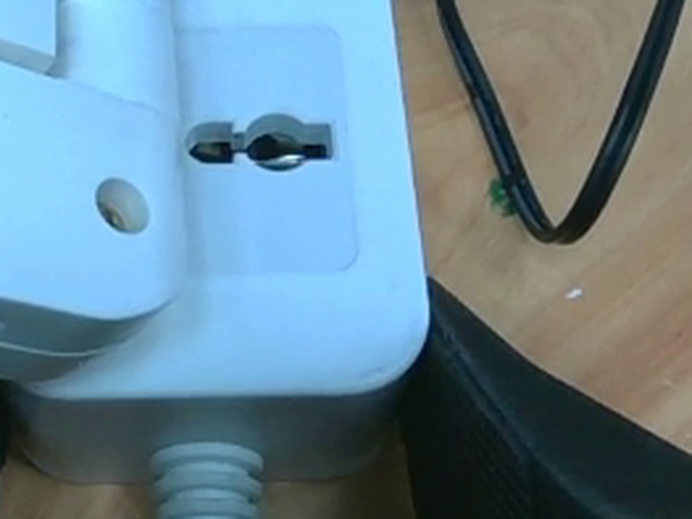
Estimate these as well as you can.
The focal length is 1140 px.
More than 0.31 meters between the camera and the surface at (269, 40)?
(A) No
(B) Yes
(A)
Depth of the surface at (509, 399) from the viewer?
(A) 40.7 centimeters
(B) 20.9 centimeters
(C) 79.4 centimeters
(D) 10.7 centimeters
(D)
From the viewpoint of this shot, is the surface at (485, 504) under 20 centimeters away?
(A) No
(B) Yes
(B)
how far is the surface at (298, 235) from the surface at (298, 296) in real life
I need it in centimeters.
0.7 centimeters
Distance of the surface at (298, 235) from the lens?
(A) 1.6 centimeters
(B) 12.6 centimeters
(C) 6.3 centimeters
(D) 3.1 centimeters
(B)
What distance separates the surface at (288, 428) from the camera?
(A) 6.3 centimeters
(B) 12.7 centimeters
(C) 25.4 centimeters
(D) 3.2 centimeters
(B)
